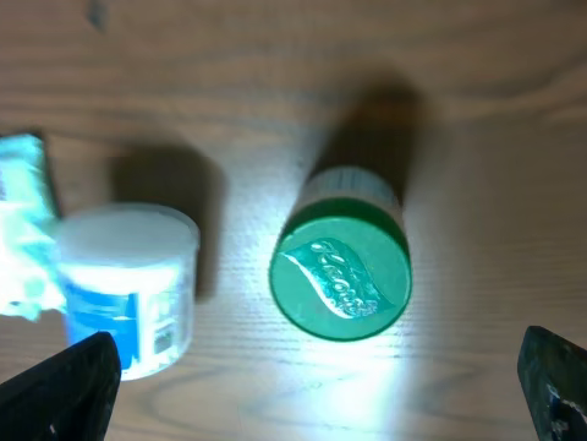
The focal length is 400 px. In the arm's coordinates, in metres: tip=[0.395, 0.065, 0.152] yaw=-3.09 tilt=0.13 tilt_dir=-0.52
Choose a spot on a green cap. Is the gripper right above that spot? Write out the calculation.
Green cap: at (341, 259)
Spot straight below the gripper: (333, 239)
Gap right in the image ≈ 0.004 m
Gap up in the image ≈ -0.008 m
Image right, in the arm's axes = (cos(yaw), sin(yaw)) = (cos(-3.09), sin(-3.09)) = (-0.999, -0.052)
Image up, in the arm's axes = (-sin(yaw), cos(yaw)) = (0.052, -0.999)
Move = gap right · image right + gap up · image up = 0.004 · (-0.999, -0.052) + (-0.008) · (0.052, -0.999) = (-0.004, 0.008) m
Target = tip + move = (0.395, 0.065) + (-0.004, 0.008) = (0.391, 0.073) m
Length of the move = √((-0.004)² + 0.008²) = 0.009 m
Lined up (within 0.02 m)? 0.009 < 0.02, so yes
